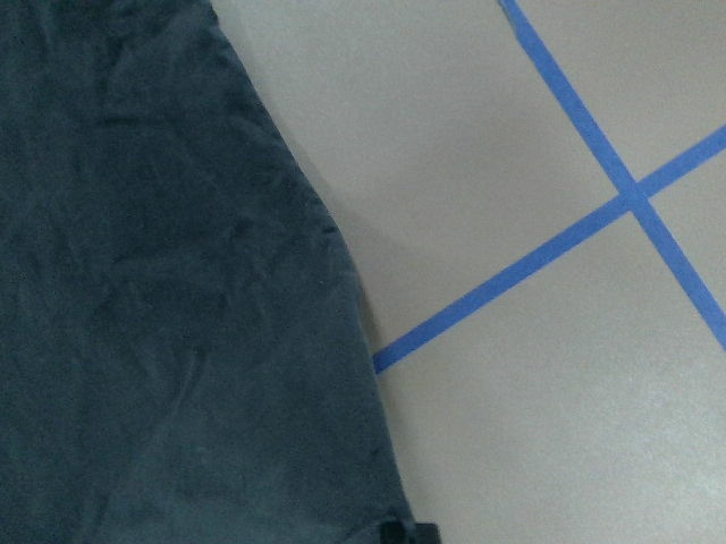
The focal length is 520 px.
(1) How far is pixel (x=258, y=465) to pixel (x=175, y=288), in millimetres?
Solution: Somewhere around 101 mm.
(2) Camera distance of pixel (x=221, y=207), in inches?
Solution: About 10.9 in.
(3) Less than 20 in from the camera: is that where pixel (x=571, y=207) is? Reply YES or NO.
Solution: YES
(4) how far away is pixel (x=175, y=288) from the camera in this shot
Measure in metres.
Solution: Close to 0.278 m.
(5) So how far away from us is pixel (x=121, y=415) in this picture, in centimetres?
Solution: The depth is 28.2 cm.
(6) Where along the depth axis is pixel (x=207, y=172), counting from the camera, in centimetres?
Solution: 27.7 cm or so.
